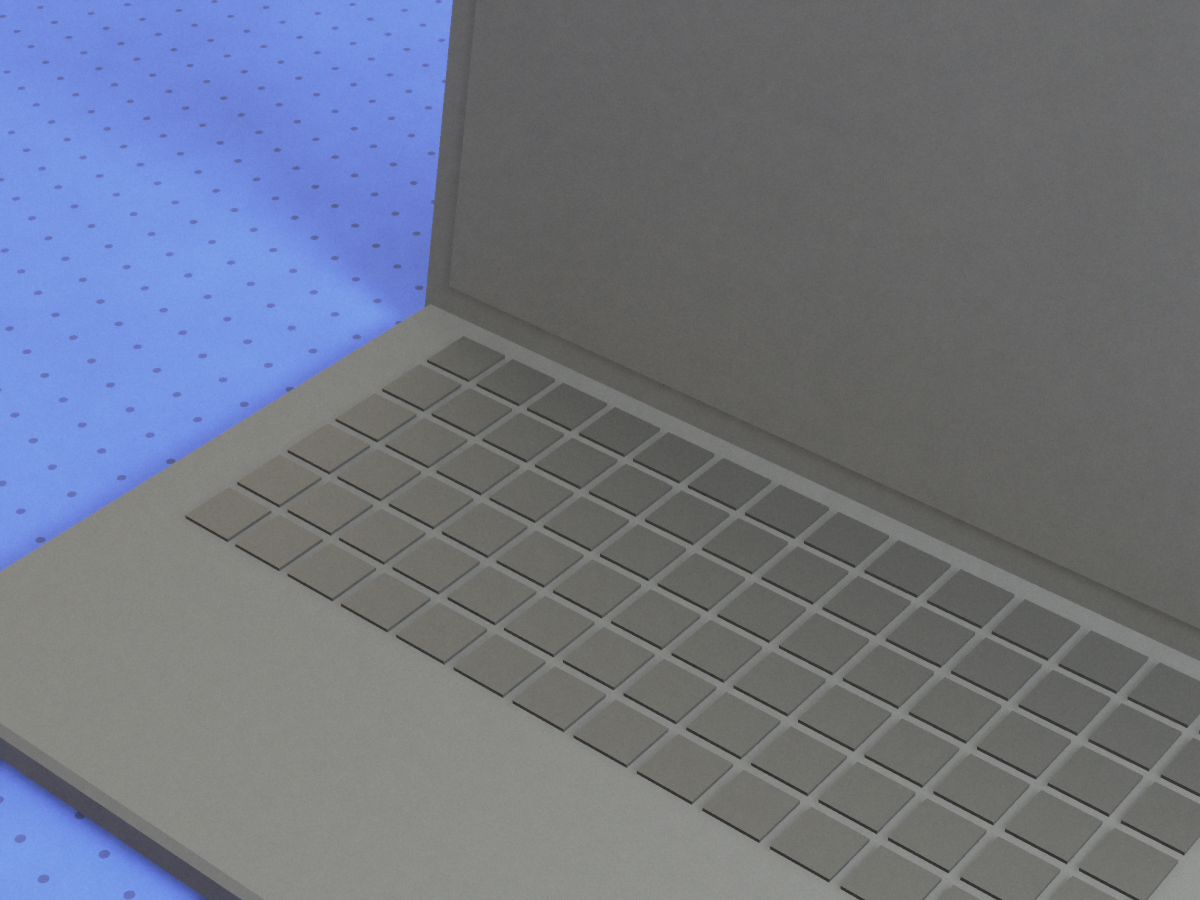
Input: Find the distance between the laptop near (x=697, y=492) and the camera. Answer in cm. A rough figure will do. Just the number.
Output: 63
Input: Please determine how far apart the laptop near (x=697, y=492) and the spot at pixel (x=969, y=463) are. Answer in cm. A rough figure will do. Just the number.
Output: 8
Input: Hey, which is nearer the camera, the spot at pixel (x=1060, y=436) or the spot at pixel (x=432, y=154)?
Output: spot at pixel (x=1060, y=436)
Input: The spot at pixel (x=642, y=878) or the spot at pixel (x=969, y=463): which one is farther away from the camera?
Output: spot at pixel (x=969, y=463)
Input: Depth of the spot at pixel (x=671, y=446) from the viewer? Answer in cm. A rough figure will do. Just the number.
Output: 65
